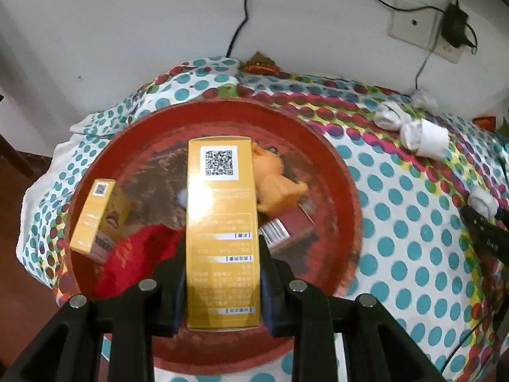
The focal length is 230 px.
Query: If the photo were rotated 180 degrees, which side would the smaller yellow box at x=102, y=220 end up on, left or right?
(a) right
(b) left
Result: a
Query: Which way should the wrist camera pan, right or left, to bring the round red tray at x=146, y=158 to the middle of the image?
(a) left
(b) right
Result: a
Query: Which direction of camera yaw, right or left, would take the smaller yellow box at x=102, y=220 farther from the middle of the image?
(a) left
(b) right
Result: b
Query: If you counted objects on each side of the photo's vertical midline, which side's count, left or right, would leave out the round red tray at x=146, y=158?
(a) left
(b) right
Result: b
